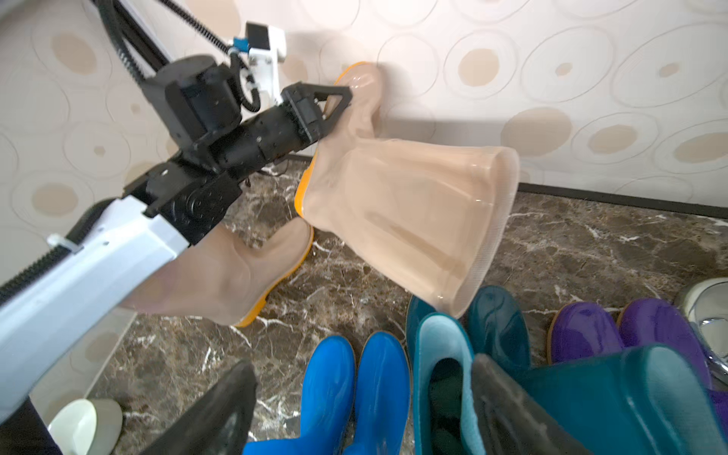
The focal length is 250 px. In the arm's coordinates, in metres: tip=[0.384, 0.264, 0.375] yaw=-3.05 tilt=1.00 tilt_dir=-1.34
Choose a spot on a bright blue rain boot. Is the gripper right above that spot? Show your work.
Bright blue rain boot: at (327, 395)
Going straight down, the gripper lands at: (411, 380)
Error right in the picture ≈ -0.121 m
Error up in the picture ≈ -0.019 m
Picture right, in the arm's axes = (cos(yaw), sin(yaw)) = (cos(-3.05), sin(-3.05)) = (-0.996, -0.091)
Picture up, in the arm's axes = (-sin(yaw), cos(yaw)) = (0.091, -0.996)
Move = error right × picture right + error up × picture up = -0.121 × (-0.996, -0.091) + (-0.019) × (0.091, -0.996) = (0.119, 0.030) m
Goal = tip + move = (0.384, 0.264) + (0.119, 0.030) = (0.503, 0.294) m
Distance to move = √(0.119² + 0.030²) = 0.123 m
Lined up (within 0.02 m)? 0.123 ≥ 0.02, so no
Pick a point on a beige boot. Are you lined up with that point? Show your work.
Beige boot: at (218, 281)
Going straight down, the gripper lands at: (411, 380)
Error right in the picture ≈ -0.276 m
Error up in the picture ≈ 0.120 m
Picture right, in the arm's axes = (cos(yaw), sin(yaw)) = (cos(-3.05), sin(-3.05)) = (-0.996, -0.091)
Picture up, in the arm's axes = (-sin(yaw), cos(yaw)) = (0.091, -0.996)
Move = error right × picture right + error up × picture up = -0.276 × (-0.996, -0.091) + 0.120 × (0.091, -0.996) = (0.286, -0.094) m
Goal = tip + move = (0.384, 0.264) + (0.286, -0.094) = (0.670, 0.170) m
Distance to move = √(0.286² + (-0.094)²) = 0.301 m
Lined up (within 0.02 m)? 0.301 ≥ 0.02, so no
